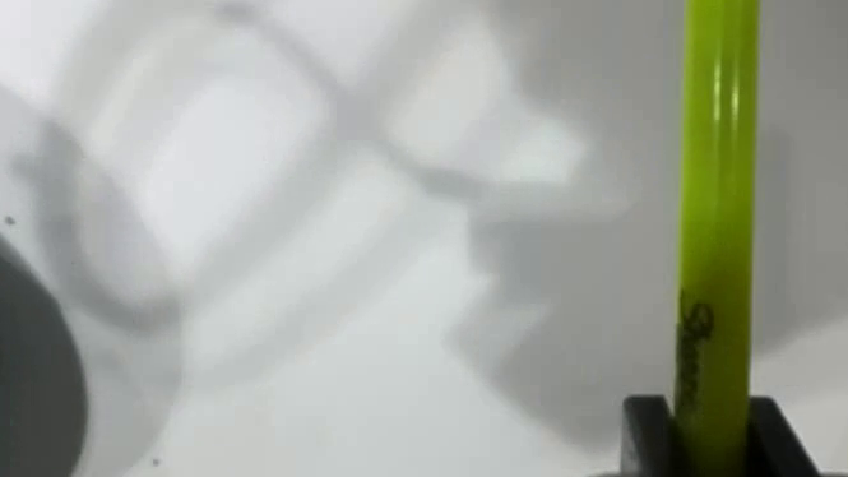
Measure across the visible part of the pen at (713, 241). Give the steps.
Real size: about 1.1 cm
Edges: (679, 241), (753, 243)
Size in the image = sqrt((753 - 679)^2 + (243 - 241)^2) = 74 px
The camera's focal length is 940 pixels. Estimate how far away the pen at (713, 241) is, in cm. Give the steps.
Distance from the camera = focal length * real size / size in the image = 940 * 1.1 / 74 = 14.0 cm
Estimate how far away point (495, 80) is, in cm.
26.3
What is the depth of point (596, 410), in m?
0.331
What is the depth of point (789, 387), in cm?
33.3
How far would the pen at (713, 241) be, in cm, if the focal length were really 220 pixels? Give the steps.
Distance from the camera = focal length * real size / size in the image = 220 * 1.1 / 74 = 3.3 cm
